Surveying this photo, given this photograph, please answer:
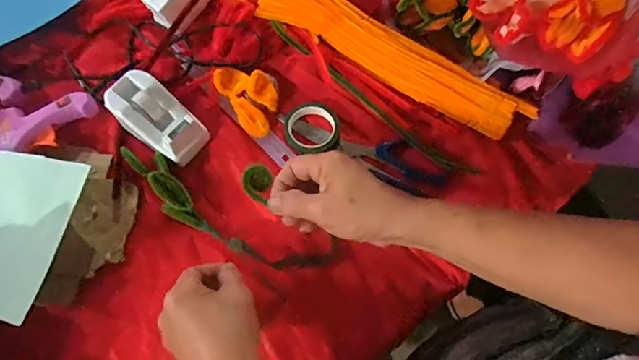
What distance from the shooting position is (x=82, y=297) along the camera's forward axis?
420 millimetres

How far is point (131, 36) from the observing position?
1.690 feet

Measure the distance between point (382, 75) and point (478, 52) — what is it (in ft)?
0.371

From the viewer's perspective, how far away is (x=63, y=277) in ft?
1.374

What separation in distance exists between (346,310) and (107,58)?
379 mm

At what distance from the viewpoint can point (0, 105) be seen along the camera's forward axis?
47.0cm

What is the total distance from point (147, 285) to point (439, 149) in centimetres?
31.9

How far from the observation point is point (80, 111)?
18.53 inches

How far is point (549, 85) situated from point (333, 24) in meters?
0.230

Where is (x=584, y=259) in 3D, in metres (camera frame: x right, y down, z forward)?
(0.179, 0.054, 0.307)

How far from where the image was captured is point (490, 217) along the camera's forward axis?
0.328 m

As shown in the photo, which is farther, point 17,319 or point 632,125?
point 632,125

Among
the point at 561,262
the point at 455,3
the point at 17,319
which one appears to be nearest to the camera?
the point at 561,262

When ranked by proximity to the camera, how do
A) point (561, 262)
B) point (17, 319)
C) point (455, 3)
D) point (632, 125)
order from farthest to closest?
1. point (455, 3)
2. point (632, 125)
3. point (17, 319)
4. point (561, 262)

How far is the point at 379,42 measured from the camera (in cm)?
47.2

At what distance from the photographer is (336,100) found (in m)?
0.489

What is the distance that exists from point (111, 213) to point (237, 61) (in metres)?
0.206

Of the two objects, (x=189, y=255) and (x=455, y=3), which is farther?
(x=455, y=3)

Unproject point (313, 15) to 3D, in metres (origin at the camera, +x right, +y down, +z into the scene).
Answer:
(-0.007, -0.176, 0.486)

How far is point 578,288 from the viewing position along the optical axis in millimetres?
316

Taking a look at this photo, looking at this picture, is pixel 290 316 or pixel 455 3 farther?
pixel 455 3

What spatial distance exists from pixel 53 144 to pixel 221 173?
0.173 meters

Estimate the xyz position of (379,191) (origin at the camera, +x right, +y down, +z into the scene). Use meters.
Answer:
(0.046, 0.009, 0.350)
